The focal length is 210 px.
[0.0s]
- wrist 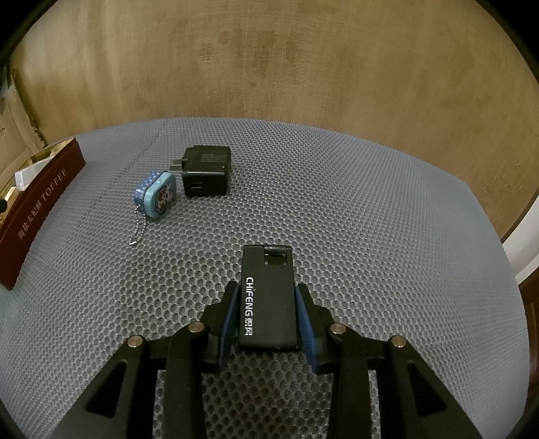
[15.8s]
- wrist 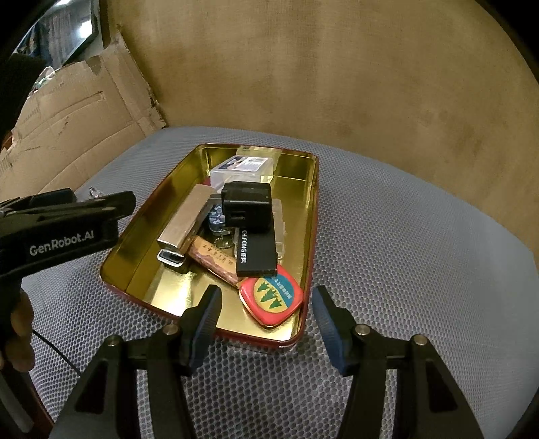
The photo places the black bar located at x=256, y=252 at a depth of 171 millimetres.
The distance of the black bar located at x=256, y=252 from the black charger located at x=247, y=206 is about 39 millimetres.
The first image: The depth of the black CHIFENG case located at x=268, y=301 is 110 millimetres.
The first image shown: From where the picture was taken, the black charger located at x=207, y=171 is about 166 millimetres away.
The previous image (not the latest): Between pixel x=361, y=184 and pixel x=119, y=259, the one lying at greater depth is pixel x=361, y=184.
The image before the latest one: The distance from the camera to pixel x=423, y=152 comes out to 293 millimetres.
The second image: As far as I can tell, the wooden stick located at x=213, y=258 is 186 millimetres from the camera.
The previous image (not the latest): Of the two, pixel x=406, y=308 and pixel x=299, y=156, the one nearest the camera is pixel x=406, y=308.
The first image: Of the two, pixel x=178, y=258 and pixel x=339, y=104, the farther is pixel x=339, y=104.
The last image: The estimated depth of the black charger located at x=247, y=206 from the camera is 170 millimetres.
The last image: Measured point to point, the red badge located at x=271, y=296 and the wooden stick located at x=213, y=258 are 66 millimetres apart.
